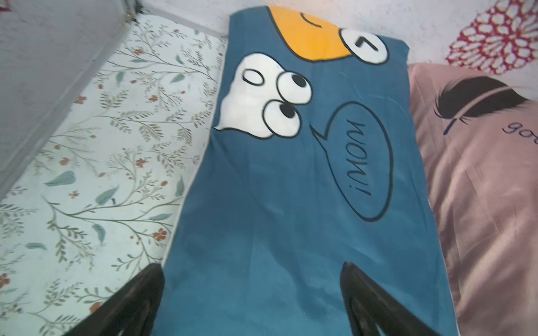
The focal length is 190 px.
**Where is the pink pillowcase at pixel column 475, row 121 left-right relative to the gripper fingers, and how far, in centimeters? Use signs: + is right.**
+34.5

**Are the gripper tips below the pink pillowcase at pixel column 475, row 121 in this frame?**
yes

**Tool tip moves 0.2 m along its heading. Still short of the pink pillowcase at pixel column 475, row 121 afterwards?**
yes

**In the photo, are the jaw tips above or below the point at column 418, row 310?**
above

